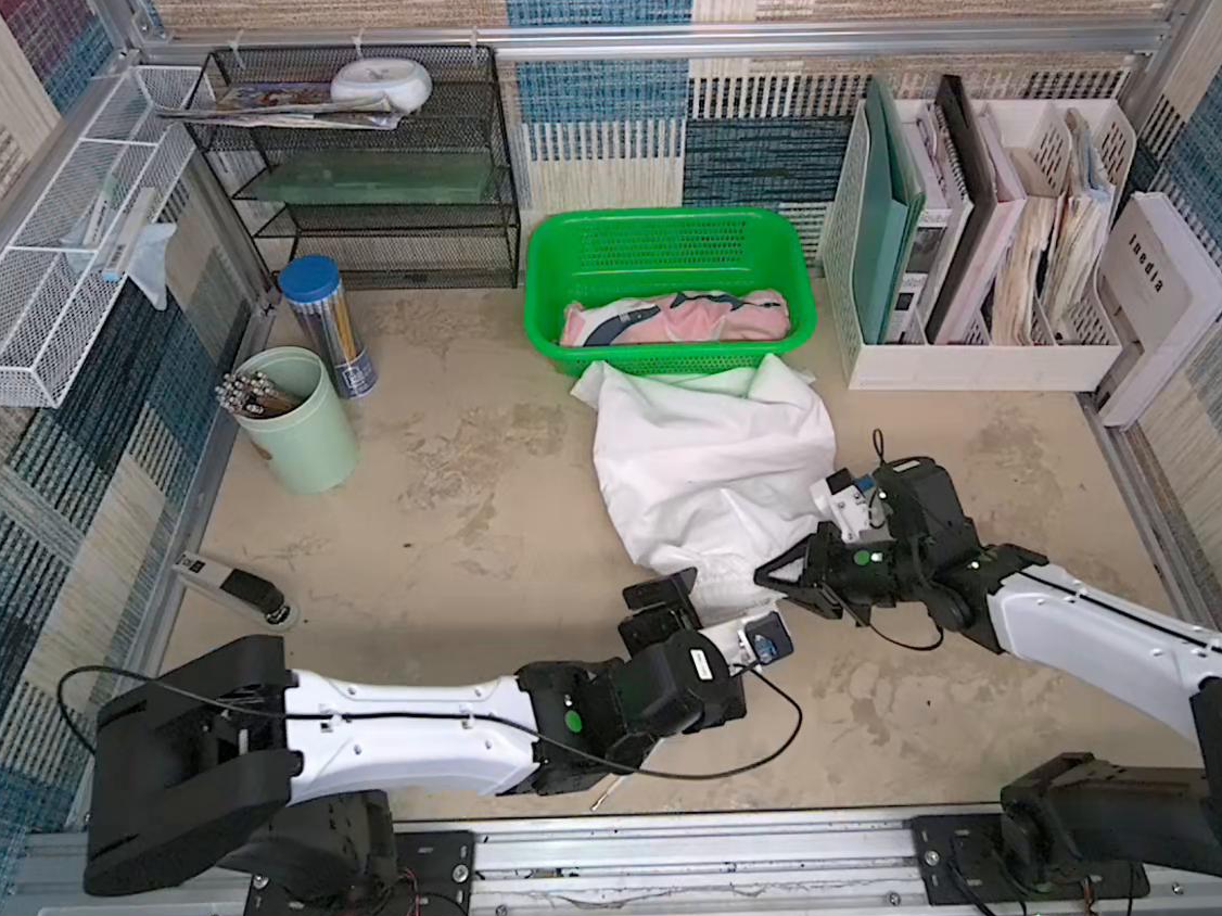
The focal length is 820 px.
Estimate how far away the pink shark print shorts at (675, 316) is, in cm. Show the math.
Real span ≈ 29.6 cm
Endpoints: (562, 322), (788, 311)
Apparent span = √((788 - 562)² + (322 - 311)²) = 226 px
Depth = focal length · real span / apparent span = 820 · 29.6 / 226 = 107.4 cm
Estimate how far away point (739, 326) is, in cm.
107.4
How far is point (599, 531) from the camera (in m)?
0.95
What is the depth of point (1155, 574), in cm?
94.0
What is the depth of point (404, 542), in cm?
96.7
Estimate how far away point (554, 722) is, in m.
0.58
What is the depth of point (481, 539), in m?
0.97
